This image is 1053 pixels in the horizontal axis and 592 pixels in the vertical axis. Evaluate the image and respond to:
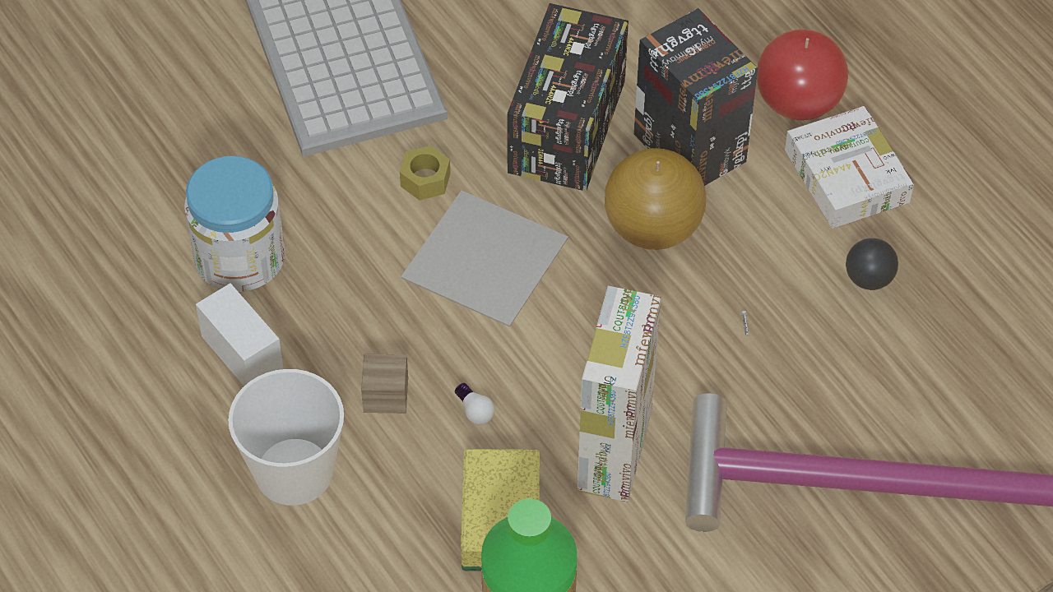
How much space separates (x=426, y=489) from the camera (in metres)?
1.902

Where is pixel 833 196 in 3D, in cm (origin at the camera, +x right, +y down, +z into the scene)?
(25.6, -8.3, 203.3)

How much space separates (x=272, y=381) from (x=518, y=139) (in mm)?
318

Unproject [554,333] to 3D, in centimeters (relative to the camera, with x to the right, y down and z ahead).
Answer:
(2.2, 3.0, 198.7)

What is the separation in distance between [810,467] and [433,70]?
1.698 feet

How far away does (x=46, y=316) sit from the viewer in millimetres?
1994

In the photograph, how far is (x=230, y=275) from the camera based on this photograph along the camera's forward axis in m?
1.982

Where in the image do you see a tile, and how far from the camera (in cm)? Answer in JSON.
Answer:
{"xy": [484, 258], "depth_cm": 202.7}

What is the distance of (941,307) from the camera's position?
2.003 m

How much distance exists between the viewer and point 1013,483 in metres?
1.878

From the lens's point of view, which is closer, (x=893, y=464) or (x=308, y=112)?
(x=893, y=464)

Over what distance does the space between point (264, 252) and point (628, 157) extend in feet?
1.012

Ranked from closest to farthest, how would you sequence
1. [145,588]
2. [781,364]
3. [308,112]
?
[145,588]
[781,364]
[308,112]

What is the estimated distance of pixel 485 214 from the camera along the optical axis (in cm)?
205.3

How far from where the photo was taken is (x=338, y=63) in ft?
6.982

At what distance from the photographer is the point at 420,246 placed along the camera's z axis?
2.036m

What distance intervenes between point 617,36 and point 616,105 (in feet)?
0.269

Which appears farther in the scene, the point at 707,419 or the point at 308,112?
the point at 308,112
